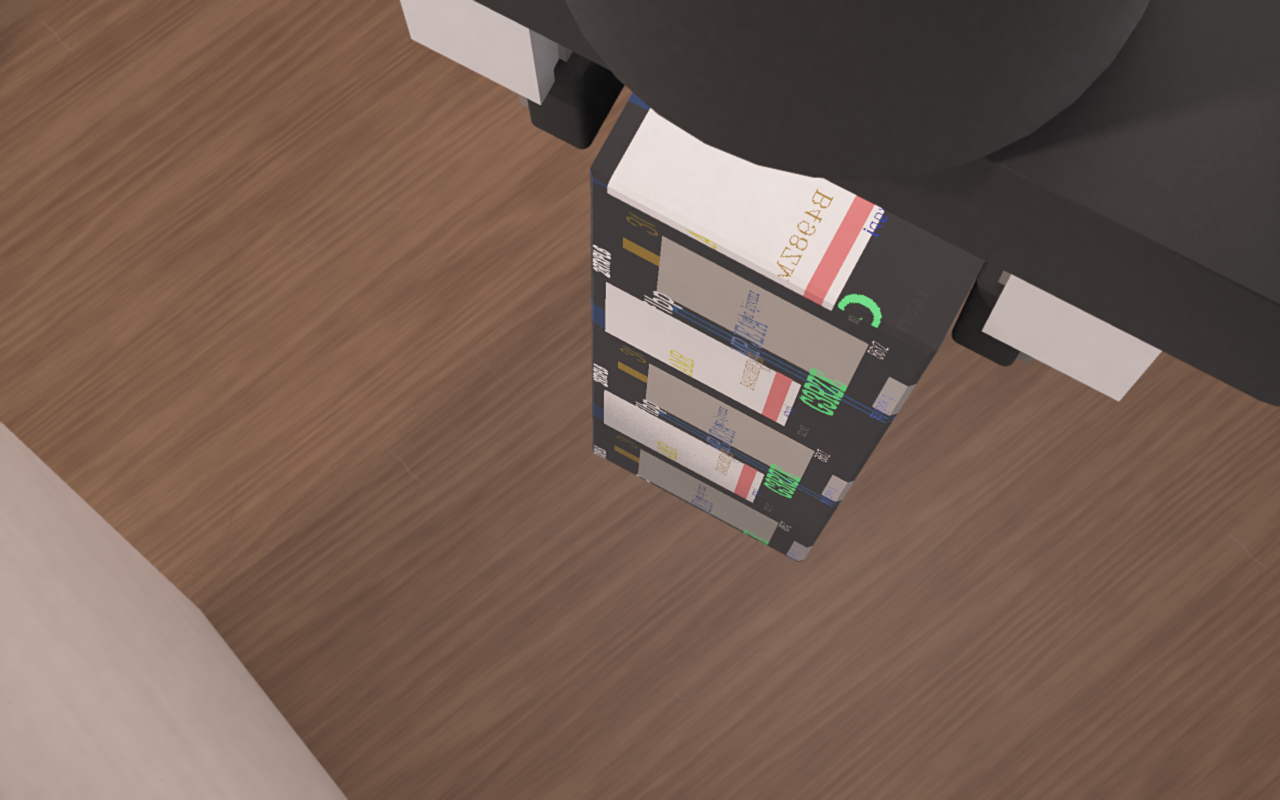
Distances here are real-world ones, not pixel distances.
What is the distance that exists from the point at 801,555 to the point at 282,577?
113.3 centimetres

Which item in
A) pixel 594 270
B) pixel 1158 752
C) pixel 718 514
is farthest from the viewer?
pixel 1158 752

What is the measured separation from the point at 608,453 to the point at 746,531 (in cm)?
3.1

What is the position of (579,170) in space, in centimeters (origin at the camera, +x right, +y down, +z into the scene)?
(-4.0, -15.2, 163.7)

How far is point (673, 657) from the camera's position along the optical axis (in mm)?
1557

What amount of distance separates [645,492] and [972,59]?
54.73 inches

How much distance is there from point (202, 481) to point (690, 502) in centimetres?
114.4

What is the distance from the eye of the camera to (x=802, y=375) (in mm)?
334

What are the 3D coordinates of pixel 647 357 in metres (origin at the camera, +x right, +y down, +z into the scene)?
(0.001, -0.006, 0.374)

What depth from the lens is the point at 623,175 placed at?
294 mm

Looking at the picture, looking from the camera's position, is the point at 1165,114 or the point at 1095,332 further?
the point at 1095,332

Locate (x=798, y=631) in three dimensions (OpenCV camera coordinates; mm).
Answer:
(100, 146, 1561)

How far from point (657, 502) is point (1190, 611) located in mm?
345

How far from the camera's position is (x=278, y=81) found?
165.3cm

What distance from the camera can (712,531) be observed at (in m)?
1.577

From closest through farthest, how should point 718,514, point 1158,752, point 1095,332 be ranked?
point 1095,332
point 718,514
point 1158,752

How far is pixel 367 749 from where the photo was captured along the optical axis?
154.3cm

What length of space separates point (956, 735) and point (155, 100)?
67.2 centimetres

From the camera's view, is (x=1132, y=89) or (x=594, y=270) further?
(x=594, y=270)

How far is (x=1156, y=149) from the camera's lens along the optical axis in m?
0.229

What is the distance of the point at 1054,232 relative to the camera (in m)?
0.238

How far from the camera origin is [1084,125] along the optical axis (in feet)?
0.752

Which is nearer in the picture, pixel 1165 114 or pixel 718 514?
pixel 1165 114
